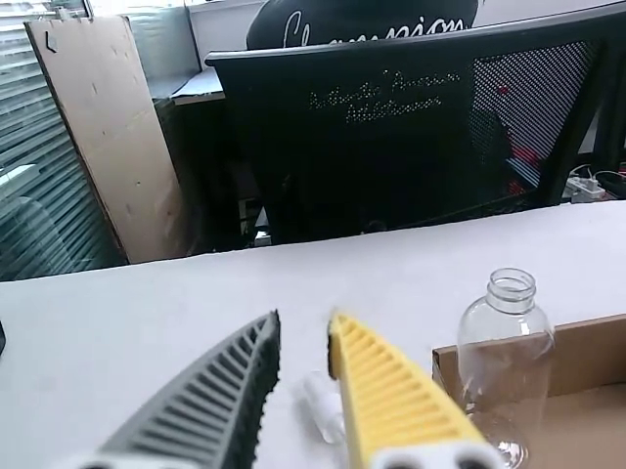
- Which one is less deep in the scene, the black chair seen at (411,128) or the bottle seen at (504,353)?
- The bottle.
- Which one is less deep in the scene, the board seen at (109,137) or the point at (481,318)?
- The point at (481,318).
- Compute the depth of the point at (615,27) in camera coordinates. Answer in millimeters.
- 457 mm.
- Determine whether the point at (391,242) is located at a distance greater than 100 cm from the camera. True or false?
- False.
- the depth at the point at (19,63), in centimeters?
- 93 cm.
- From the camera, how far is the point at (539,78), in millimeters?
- 519 mm.
